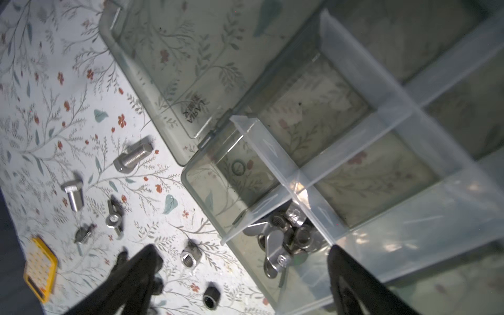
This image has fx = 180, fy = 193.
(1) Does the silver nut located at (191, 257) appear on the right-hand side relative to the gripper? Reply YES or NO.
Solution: NO.
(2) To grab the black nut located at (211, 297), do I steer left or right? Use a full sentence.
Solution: The black nut located at (211, 297) lies to the gripper's left.
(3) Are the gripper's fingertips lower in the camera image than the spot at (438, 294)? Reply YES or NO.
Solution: NO.
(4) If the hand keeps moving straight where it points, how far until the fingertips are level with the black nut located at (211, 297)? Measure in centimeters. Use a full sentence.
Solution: The along-axis distance from the fingertips to the black nut located at (211, 297) works out to 5.9 cm.
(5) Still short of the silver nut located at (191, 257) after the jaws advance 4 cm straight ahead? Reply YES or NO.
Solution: YES.
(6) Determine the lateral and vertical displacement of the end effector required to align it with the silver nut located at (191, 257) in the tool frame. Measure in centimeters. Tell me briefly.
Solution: Move the gripper 6.4 cm left and 12.6 cm down.
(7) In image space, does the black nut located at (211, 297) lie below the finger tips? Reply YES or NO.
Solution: YES.
